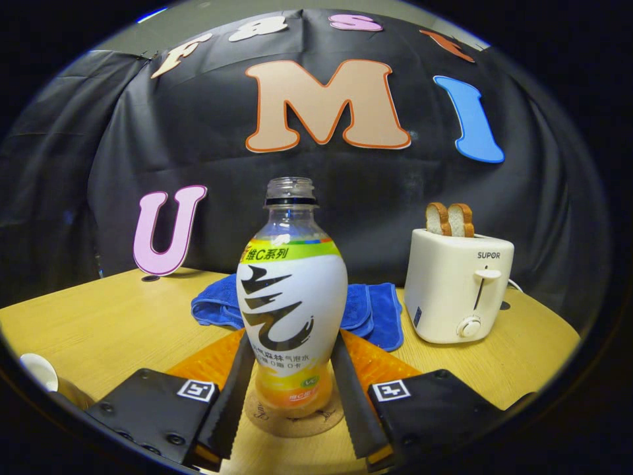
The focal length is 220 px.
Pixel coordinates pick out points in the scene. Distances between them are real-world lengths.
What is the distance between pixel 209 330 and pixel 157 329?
0.258 ft

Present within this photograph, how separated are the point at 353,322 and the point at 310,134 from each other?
33.8cm

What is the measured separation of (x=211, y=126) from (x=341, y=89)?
29.0 centimetres

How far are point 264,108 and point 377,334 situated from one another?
46.1 cm

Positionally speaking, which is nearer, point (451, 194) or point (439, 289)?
point (439, 289)

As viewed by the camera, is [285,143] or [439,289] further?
[285,143]

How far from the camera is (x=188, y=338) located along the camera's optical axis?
0.196 metres

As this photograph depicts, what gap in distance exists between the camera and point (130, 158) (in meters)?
0.406

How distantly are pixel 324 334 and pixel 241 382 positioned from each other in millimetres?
49

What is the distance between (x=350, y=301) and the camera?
29.1 cm

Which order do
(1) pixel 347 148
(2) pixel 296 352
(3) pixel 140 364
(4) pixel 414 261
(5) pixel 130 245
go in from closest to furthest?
(2) pixel 296 352 < (3) pixel 140 364 < (4) pixel 414 261 < (1) pixel 347 148 < (5) pixel 130 245

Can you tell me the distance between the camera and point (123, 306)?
0.232 meters

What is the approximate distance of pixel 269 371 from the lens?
0.086 meters

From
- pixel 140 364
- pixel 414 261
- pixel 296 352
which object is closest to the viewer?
pixel 296 352

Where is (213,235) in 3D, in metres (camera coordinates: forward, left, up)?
(0.429, 0.228, 0.007)

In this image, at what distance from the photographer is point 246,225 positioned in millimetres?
408

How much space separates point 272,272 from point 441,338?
221 millimetres

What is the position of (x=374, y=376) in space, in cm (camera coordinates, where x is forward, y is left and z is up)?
(7.4, -2.9, -7.2)

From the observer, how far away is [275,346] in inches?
3.12

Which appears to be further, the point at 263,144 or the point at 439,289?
the point at 263,144

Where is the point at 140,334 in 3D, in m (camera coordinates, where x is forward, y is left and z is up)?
(0.175, 0.228, -0.145)

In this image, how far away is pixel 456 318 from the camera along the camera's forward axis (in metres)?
0.171

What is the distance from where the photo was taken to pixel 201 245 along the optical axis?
0.445 meters
